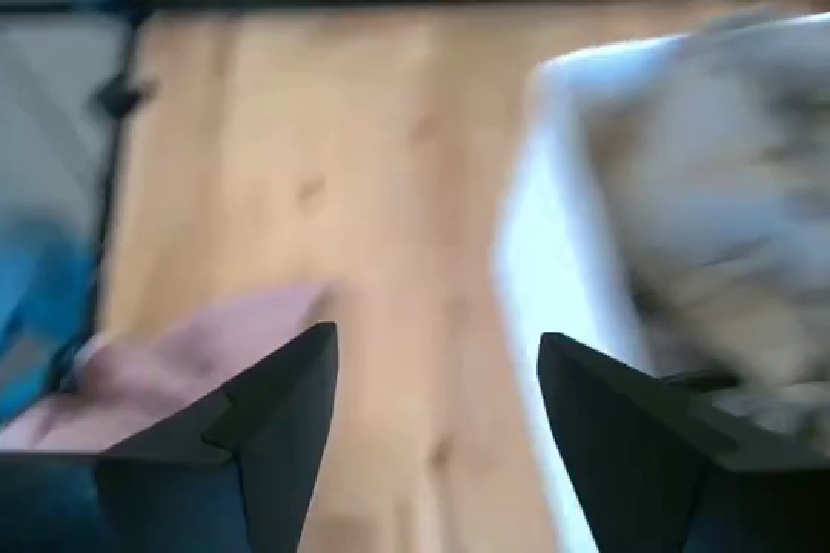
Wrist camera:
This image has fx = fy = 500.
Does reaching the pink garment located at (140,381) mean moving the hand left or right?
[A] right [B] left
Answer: B
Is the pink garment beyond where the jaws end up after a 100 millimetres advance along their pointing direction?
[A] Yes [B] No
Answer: A
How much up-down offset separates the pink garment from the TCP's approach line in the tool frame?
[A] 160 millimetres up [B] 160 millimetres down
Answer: B
